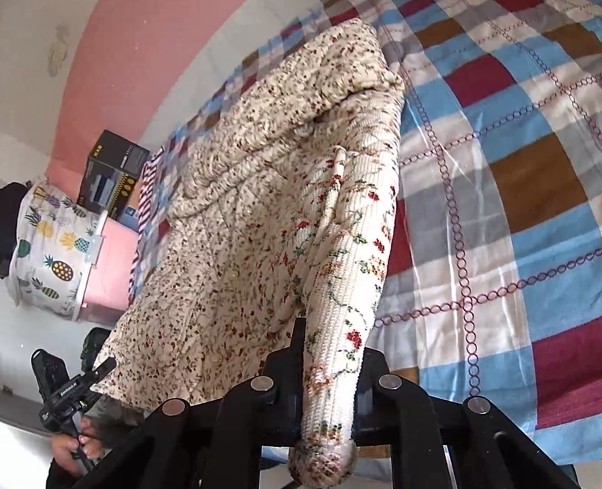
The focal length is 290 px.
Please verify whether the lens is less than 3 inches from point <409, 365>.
no
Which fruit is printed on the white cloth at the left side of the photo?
Pineapple
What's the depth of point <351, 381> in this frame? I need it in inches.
approx. 3.0 inches
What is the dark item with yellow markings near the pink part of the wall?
It is a black box.
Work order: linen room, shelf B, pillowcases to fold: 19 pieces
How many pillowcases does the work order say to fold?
The work order says to fold 19 pieces.
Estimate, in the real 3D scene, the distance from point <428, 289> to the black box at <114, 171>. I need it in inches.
approx. 49.3 inches
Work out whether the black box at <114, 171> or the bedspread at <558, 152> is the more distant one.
the black box
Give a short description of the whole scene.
A black gripper is holding part of a large piece of cream floral fabric that lies over a multicoloured checked cover. At the left, a hand holds another black device, with a few household items nearby. The wall behind is painted pale and pink.
